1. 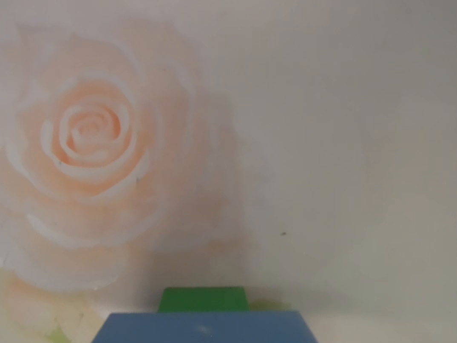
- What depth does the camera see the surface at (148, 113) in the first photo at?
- 110 mm
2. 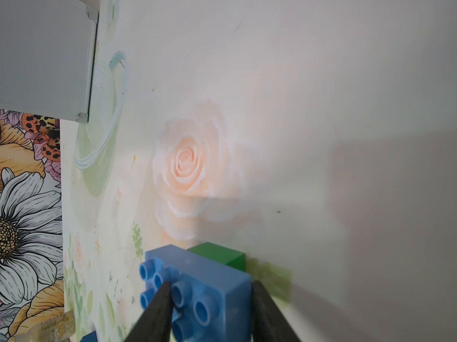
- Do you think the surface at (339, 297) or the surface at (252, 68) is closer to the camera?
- the surface at (339, 297)
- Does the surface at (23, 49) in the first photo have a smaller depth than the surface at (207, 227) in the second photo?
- yes
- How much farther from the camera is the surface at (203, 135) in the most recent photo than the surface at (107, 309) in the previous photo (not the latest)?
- 27 mm
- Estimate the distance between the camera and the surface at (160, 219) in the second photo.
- 176 mm
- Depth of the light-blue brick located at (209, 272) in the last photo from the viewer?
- 97 mm
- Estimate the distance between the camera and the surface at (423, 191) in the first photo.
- 118 mm
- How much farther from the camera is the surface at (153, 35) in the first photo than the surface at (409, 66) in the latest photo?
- 34 mm
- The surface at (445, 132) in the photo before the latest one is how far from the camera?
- 117 mm
